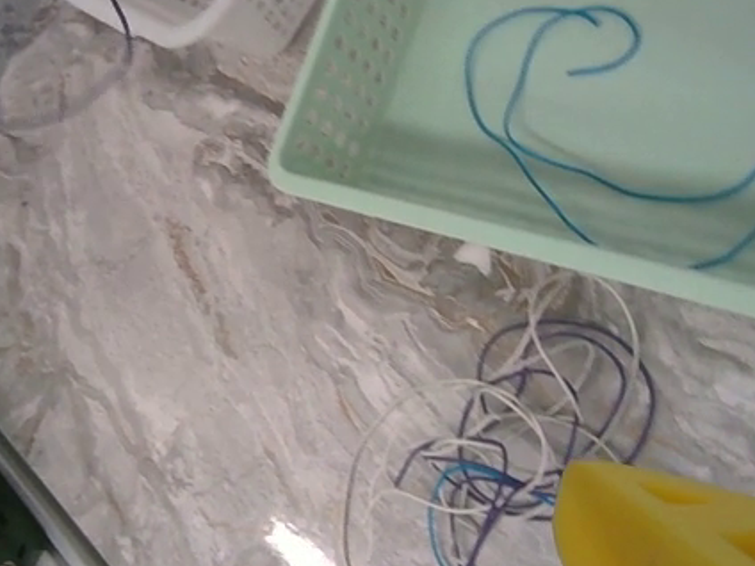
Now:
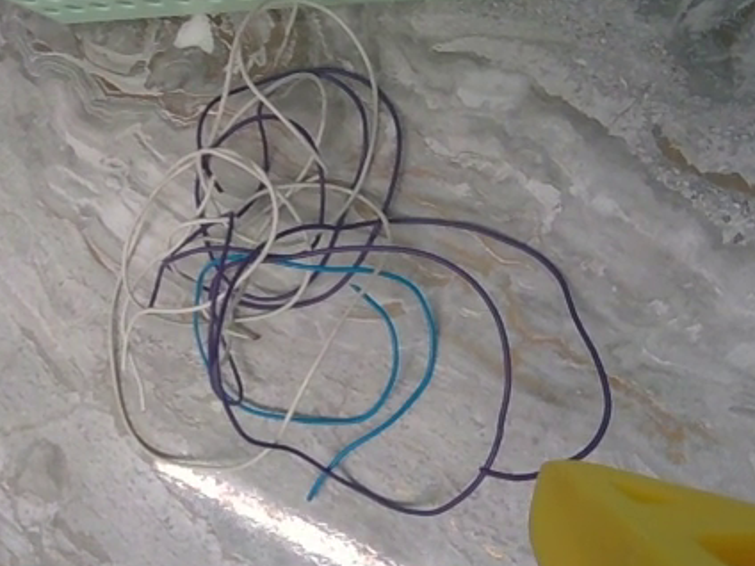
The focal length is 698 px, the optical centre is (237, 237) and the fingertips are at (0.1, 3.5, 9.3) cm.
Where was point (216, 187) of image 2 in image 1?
[484, 413]
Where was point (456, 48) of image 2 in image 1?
[721, 348]
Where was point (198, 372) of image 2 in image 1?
[421, 542]
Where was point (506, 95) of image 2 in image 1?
out of view
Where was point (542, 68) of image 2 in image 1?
out of view
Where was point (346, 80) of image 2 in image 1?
[611, 346]
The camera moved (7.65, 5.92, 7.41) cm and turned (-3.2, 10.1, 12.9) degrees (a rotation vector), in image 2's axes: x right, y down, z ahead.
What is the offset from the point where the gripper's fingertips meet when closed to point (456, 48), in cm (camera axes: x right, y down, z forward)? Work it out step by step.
Match in image 1: (721, 348)
Lens distortion: small
Without the rotation = (721, 348) rotated by (3.2, -10.1, -12.9) degrees = (564, 213)
Shift in y = 213 - 48 = 165 px
Pixels from centre = 213 - 237 = -24 px
Depth = (focal length × move down - pixels from centre × move ahead) / shift = (698 × 5.92 - (-24) × 7.41) / 165 = (4132.16 - (-177.84)) / 165 = 4310 / 165 = 26.1 cm
Right of the camera = (x - centre x) × depth / focal length = (456 - 237) × 26.1 / 698 = 8.2 cm
Down from the camera = (y - centre y) × depth / focal length = (48 - 237) × 26.1 / 698 = -7.1 cm
From the fingertips = (right, down, depth) - fingertips = (8.2, -7.1, 26.1) - (0.1, 3.5, 9.3) = (8.1, -10.6, 16.8) cm
Would the fingertips close on that exact spot? no
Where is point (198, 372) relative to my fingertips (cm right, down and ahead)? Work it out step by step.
Match in image 1: (421, 542)
Lens distortion: small
Without the rotation = (421, 542) rotated by (3.2, -10.1, -12.9) degrees = (347, 454)
Shift in x = 347 - 198 = 149 px
Pixels from centre = 347 - 237 = 110 px
Depth = (focal length × move right - pixels from centre × move ahead) / shift = (698 × 7.65 - 110 × 7.41) / 149 = (5339.7 - 815.1) / 149 = 4524.6 / 149 = 30.4 cm
Right of the camera = (x - centre x) × depth / focal length = (198 - 237) × 30.4 / 698 = -1.7 cm
Down from the camera = (y - centre y) × depth / focal length = (372 - 237) × 30.4 / 698 = 5.9 cm
From the fingertips = (right, down, depth) - fingertips = (-1.7, 5.9, 30.4) - (0.1, 3.5, 9.3) = (-1.8, 2.4, 21.1) cm
Would the fingertips close on that exact spot? no
